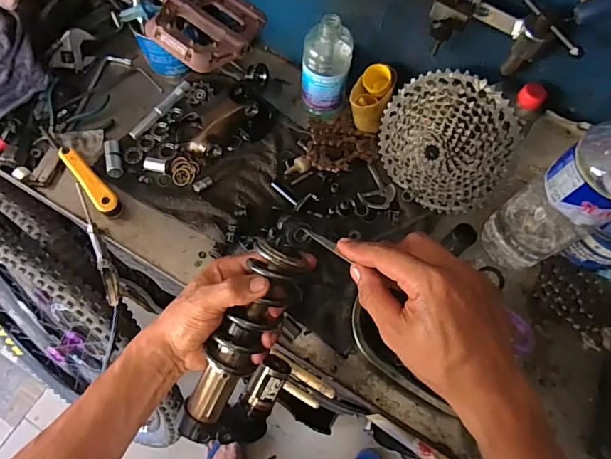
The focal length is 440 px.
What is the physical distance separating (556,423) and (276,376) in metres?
0.40

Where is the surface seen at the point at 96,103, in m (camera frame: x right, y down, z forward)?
(-0.347, -0.210, 0.728)

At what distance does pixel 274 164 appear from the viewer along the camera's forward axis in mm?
697

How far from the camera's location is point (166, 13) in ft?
1.47

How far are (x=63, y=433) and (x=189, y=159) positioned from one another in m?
0.42

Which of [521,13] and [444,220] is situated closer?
[521,13]

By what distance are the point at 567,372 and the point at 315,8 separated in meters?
0.62

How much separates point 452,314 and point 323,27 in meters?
0.46

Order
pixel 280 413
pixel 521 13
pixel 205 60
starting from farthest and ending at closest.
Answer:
pixel 280 413 > pixel 521 13 > pixel 205 60

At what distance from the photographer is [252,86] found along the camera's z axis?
0.72 meters

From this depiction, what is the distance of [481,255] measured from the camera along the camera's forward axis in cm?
66.7

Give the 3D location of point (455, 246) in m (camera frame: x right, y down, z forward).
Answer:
(0.219, 0.024, 0.655)

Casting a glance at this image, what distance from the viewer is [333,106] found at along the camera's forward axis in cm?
72.6

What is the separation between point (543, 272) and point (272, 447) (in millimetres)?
997

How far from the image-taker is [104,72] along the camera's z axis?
2.463ft

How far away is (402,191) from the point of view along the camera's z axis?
2.255 feet

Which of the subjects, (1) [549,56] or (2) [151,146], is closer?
(1) [549,56]

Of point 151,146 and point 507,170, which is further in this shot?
point 151,146

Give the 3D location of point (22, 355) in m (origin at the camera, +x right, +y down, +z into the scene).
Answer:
(-0.823, 0.365, 1.289)

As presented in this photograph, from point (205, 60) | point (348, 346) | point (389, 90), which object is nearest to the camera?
point (205, 60)

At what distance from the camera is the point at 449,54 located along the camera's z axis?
601 millimetres

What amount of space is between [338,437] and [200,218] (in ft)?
3.09

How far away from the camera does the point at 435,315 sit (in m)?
0.29
